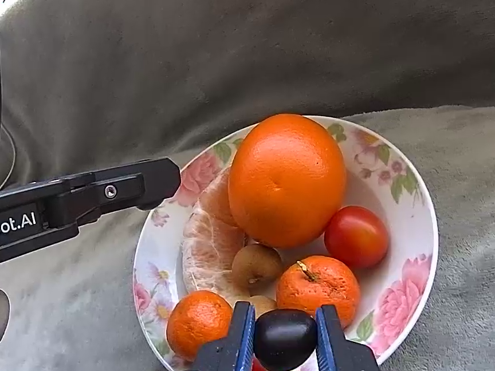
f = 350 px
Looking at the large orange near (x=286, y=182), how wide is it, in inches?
Maybe 2.4 in.

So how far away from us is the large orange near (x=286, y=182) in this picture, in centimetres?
About 17.0 cm.

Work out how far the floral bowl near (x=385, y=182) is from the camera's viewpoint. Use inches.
It's about 7.7 in away.

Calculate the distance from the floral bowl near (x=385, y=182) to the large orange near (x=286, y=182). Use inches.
Around 2.5 in.

